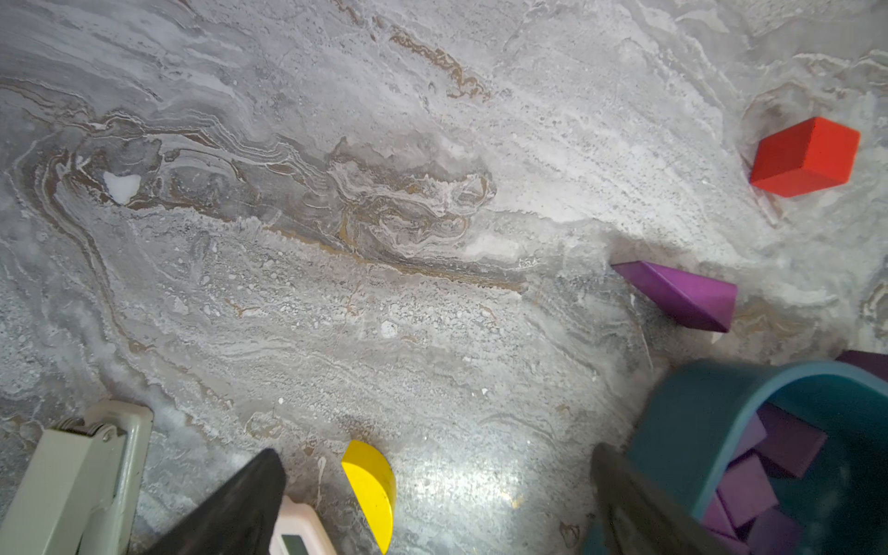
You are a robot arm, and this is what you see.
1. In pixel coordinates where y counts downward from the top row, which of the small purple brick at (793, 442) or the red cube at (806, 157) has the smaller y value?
The red cube.
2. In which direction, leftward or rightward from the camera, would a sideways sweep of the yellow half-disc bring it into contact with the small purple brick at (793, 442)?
Rightward.
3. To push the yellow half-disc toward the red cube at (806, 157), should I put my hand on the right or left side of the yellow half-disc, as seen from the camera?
Left.
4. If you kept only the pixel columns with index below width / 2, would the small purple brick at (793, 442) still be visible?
No.
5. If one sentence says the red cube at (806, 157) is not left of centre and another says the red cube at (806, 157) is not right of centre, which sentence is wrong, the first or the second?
The second.
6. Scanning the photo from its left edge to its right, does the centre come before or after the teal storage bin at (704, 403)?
Before.
